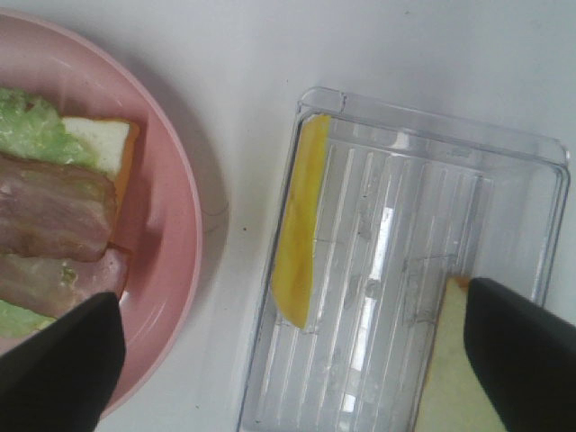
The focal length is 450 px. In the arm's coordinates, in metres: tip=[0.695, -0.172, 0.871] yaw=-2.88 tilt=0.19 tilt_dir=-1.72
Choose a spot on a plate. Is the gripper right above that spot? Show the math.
Plate: at (47, 60)
Where the gripper would land: (264, 210)
Error right in the image ≈ -0.109 m
Error up in the image ≈ 0.078 m
Image right, in the arm's axes = (cos(yaw), sin(yaw)) = (cos(-2.88), sin(-2.88)) = (-0.966, -0.259)
Image up, in the arm's axes = (-sin(yaw), cos(yaw)) = (0.259, -0.966)
Move = error right * image right + error up * image up = -0.109 * (-0.966, -0.259) + 0.078 * (0.259, -0.966) = (0.125, -0.047) m
New position = tip + move = (0.695, -0.172) + (0.125, -0.047) = (0.820, -0.219) m
Length of the move = sqrt(0.125^2 + (-0.047)^2) = 0.134 m
Lined up (within 0.02 m)? 0.134 >= 0.02, so no
